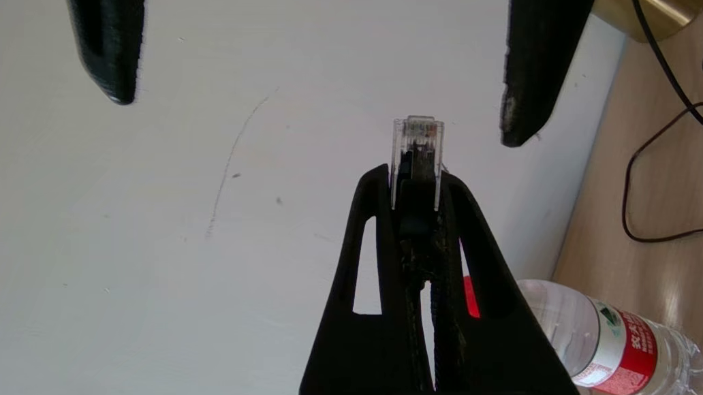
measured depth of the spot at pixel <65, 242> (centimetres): 38.7
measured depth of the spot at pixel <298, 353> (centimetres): 42.7
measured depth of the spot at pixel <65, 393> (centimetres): 38.0
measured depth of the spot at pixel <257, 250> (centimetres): 42.3
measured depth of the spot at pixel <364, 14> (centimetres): 46.0
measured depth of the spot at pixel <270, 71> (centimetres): 43.4
